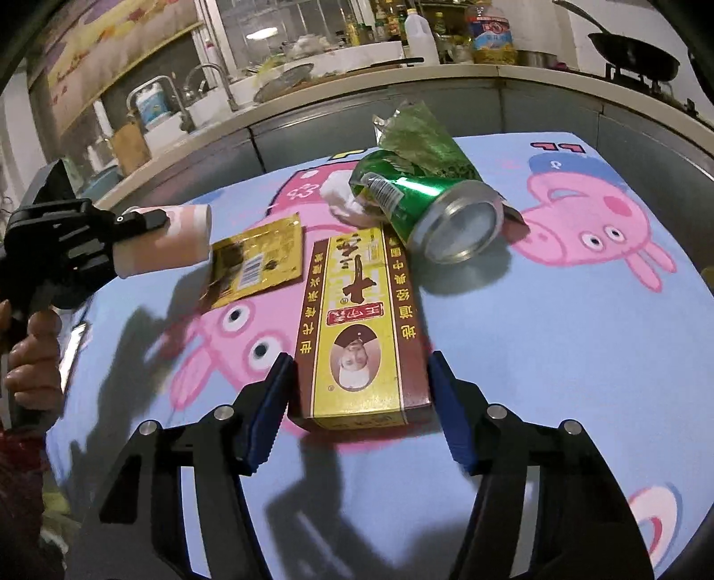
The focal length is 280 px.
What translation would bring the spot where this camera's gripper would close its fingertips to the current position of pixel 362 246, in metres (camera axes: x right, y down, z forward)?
(0.001, -0.065, 0.035)

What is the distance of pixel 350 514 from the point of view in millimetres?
92

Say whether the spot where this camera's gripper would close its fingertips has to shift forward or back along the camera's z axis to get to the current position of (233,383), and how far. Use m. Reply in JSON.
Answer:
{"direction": "forward", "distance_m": 0.023}

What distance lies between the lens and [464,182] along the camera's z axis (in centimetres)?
12.2

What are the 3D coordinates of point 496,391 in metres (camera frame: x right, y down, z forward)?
(0.064, 0.046, 0.111)

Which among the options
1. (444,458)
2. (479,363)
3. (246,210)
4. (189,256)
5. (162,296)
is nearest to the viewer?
(444,458)

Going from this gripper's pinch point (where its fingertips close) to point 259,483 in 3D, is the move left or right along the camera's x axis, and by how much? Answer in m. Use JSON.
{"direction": "left", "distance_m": 0.051}

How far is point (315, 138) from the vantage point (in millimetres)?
635

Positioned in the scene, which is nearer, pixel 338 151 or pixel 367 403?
pixel 367 403

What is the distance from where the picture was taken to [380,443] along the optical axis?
111 millimetres

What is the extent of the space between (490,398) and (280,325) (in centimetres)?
13.1

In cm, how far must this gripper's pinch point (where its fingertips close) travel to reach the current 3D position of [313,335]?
2.8

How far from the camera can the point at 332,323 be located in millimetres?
132

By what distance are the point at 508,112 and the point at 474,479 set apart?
36.33 inches

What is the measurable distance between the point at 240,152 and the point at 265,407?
731 millimetres

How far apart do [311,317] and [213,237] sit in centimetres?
23.8

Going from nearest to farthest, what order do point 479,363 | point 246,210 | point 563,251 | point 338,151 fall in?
point 479,363
point 563,251
point 246,210
point 338,151

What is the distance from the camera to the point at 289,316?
0.577ft

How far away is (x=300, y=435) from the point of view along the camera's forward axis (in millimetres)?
122

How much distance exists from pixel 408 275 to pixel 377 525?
0.396 feet

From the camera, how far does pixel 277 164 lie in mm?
660

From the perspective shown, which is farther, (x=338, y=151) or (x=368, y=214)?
(x=338, y=151)

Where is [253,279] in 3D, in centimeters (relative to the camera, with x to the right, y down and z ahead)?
(-8.3, -1.1, 20.6)

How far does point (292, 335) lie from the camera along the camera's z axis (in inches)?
6.51

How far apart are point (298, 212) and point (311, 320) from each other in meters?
0.170

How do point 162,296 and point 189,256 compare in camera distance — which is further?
point 162,296

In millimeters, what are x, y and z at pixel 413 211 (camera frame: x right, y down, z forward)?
(26, -39, 128)
